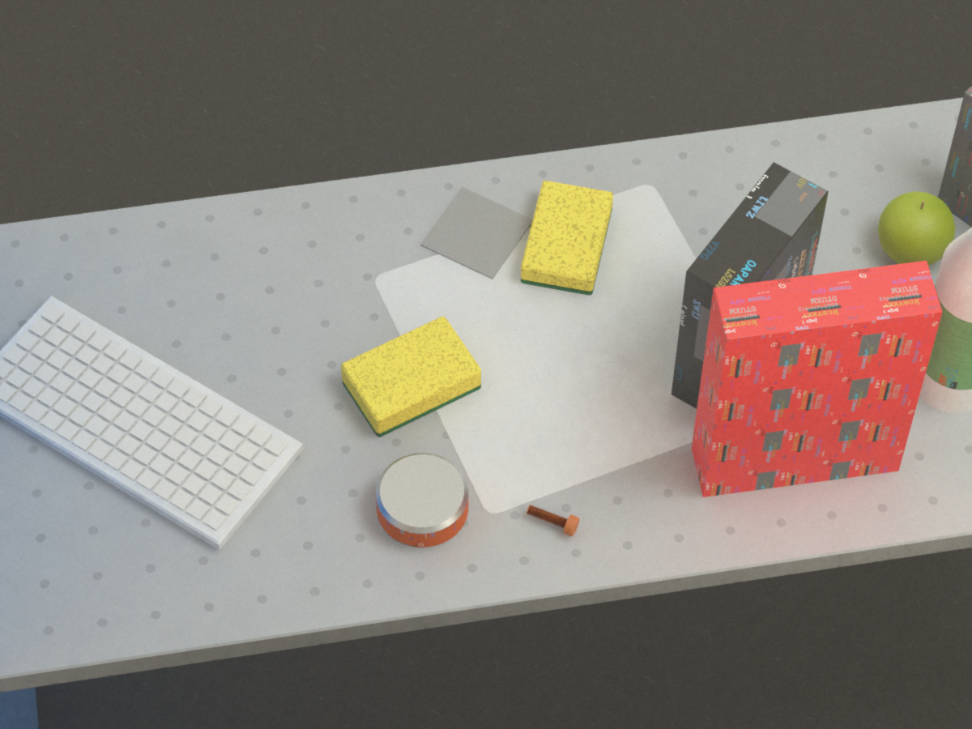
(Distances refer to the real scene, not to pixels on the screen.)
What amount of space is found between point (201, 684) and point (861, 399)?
99.8 cm

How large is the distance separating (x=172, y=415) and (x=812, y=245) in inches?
24.32

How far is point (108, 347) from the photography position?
7.993 ft

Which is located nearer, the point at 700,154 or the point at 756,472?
the point at 756,472

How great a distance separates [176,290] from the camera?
249.3cm

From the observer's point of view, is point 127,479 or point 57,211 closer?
point 127,479

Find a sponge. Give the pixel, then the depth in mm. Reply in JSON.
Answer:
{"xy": [411, 376], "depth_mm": 2401}

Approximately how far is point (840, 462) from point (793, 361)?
0.642 feet

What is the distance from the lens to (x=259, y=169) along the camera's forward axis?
334.0 centimetres

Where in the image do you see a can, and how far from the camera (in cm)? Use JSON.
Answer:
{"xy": [422, 500], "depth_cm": 232.5}

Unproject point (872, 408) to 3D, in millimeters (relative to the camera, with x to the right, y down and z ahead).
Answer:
(345, 39, 2280)

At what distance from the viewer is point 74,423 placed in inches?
94.21

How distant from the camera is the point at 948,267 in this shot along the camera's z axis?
7.465ft

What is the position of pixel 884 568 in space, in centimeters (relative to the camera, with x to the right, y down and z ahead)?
(47.1, 24.1, 302.1)

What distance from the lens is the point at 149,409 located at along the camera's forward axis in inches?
94.41

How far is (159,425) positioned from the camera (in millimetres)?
2392

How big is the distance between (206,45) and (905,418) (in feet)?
4.783

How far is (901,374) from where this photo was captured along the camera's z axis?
7.347 feet

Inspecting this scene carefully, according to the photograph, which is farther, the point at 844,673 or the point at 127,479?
the point at 844,673
